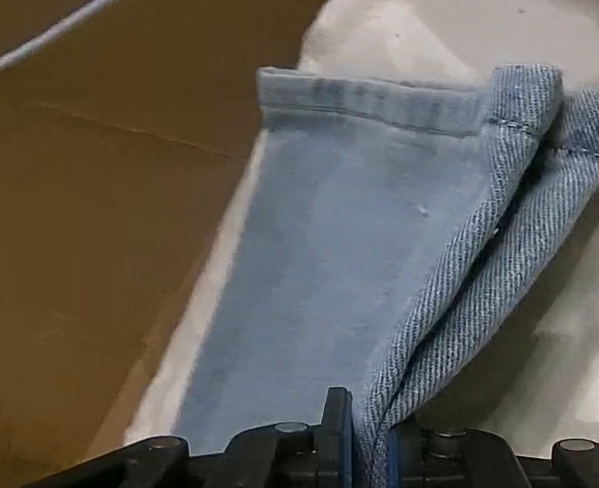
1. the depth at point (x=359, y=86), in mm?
227 mm.
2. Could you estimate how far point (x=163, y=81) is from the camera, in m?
0.344 m.
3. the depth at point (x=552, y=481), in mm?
78 mm.
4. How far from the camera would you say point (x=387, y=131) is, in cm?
21.6 cm.
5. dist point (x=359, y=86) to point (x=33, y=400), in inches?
20.2 in.
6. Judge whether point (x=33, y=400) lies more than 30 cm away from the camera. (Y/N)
Y.
